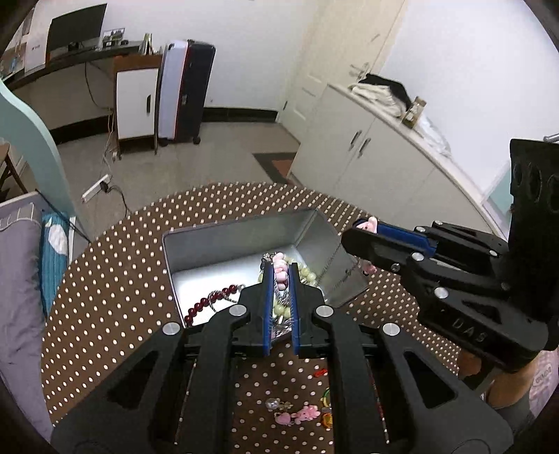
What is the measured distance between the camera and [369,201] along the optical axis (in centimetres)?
104.9

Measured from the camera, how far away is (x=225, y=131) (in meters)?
1.83

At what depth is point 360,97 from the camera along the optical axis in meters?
1.05

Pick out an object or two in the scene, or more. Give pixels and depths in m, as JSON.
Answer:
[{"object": "open tin", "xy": [224, 244], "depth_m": 0.183}]

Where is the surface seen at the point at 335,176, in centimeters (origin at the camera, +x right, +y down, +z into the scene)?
(31.3, -23.0, 120.8)

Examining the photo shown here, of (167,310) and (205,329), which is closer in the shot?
(205,329)

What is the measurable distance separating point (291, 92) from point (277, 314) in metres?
2.36

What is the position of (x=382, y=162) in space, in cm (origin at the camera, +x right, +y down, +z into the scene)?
(48.8, -25.9, 94.1)

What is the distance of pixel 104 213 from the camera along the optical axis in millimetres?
882

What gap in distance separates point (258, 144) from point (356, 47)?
48.37 inches

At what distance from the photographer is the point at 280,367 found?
15.6 centimetres

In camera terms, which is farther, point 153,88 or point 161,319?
point 153,88

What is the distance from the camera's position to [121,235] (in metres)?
0.18

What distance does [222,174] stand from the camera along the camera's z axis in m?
1.41

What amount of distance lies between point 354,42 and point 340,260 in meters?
1.91

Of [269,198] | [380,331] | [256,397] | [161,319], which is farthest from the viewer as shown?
[269,198]

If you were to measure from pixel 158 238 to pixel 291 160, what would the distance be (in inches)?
66.70

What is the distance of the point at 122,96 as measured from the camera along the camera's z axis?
2.872 feet
